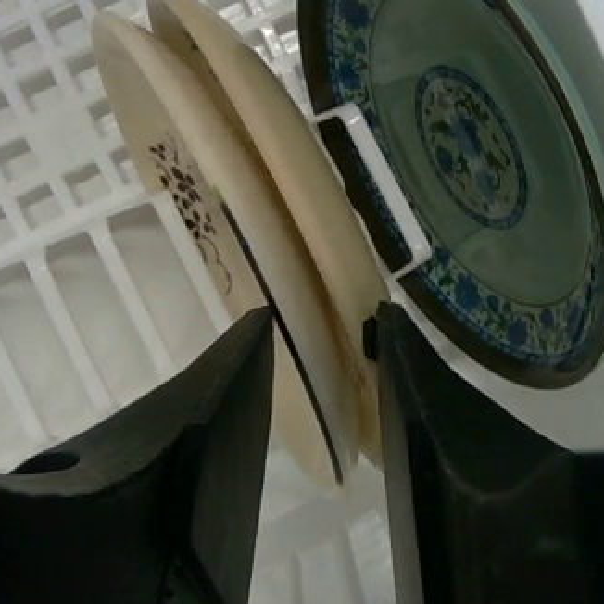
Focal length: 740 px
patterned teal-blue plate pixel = 477,149
